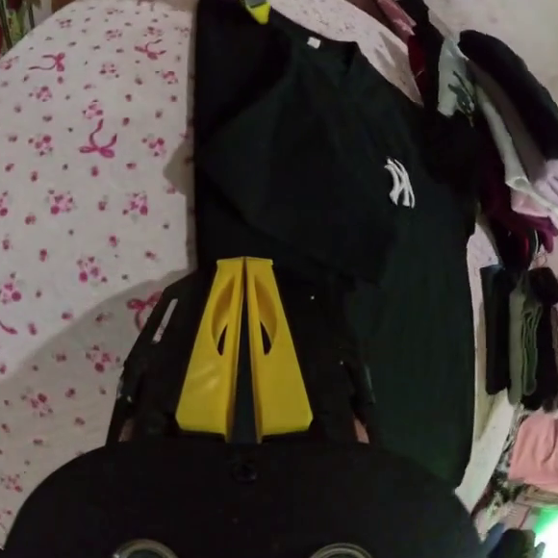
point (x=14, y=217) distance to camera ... 11.1 cm
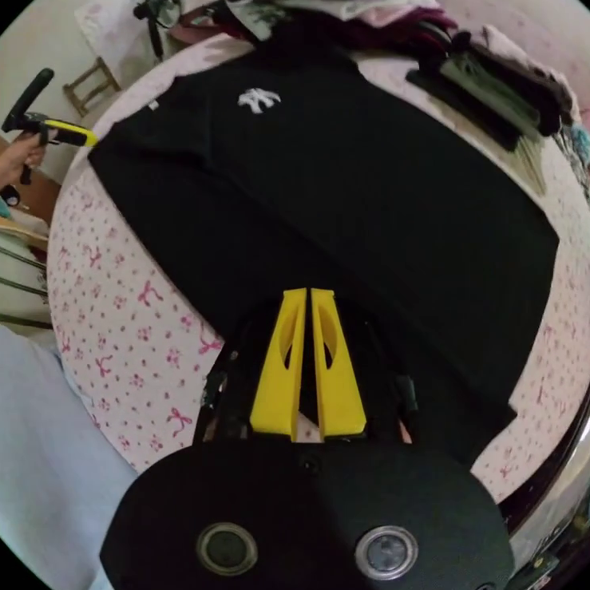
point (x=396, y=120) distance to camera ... 25.0 cm
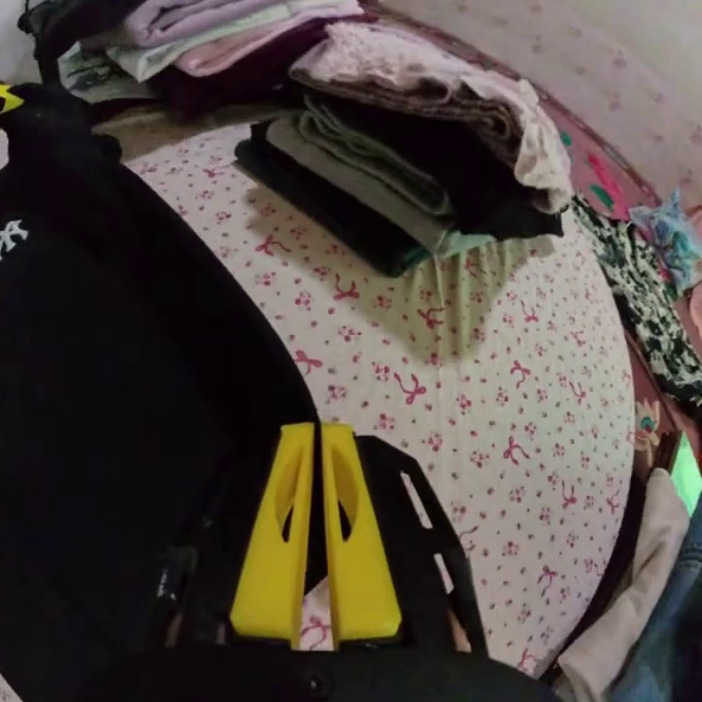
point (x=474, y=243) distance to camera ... 36.6 cm
